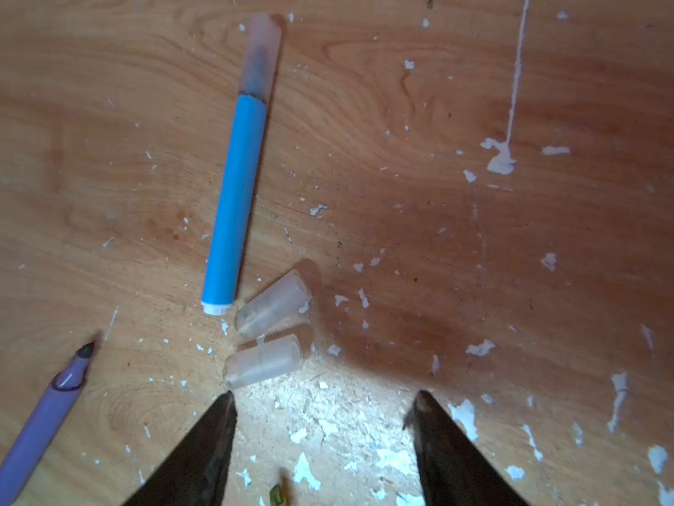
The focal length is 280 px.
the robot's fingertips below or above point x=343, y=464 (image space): Above.
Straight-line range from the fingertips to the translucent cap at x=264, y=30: 6.1 in.
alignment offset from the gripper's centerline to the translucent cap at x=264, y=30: 1.0 in left / 4.4 in up.
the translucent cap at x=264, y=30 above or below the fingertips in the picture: Above.
